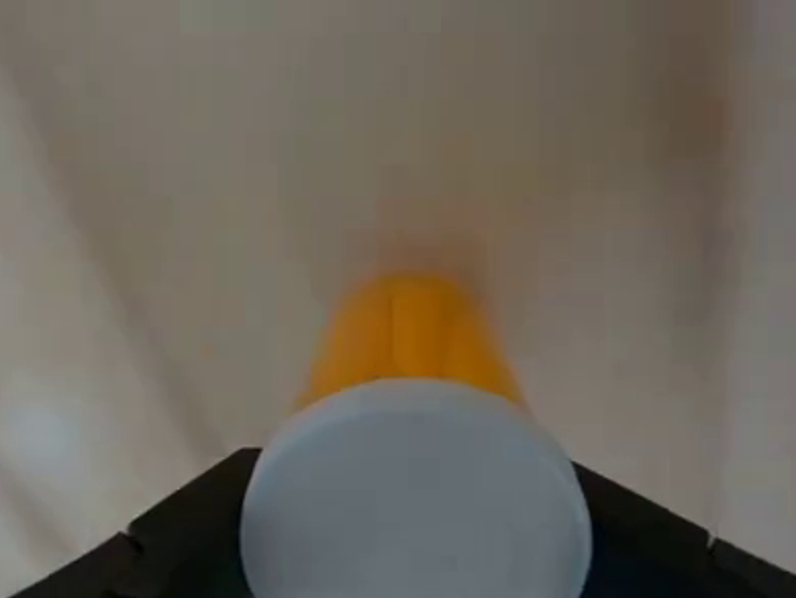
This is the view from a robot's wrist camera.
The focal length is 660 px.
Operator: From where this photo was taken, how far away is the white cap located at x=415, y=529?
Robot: 78 mm
